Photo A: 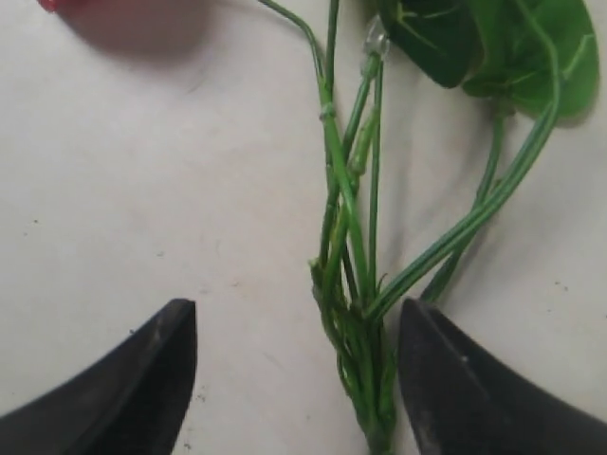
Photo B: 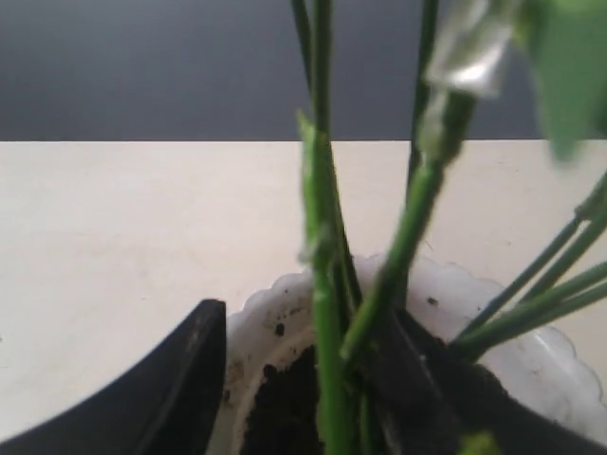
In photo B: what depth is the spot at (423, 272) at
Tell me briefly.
The camera is separated from the spot at (423, 272) by 18.4cm.
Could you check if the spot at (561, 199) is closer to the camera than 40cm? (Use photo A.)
Yep.
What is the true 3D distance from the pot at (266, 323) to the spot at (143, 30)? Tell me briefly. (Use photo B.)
Straight-line distance, the pot at (266, 323) to the spot at (143, 30): 68.4cm.
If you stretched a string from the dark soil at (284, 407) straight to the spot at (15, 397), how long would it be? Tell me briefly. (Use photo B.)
distance from the dark soil at (284, 407) to the spot at (15, 397) is roughly 17.0cm
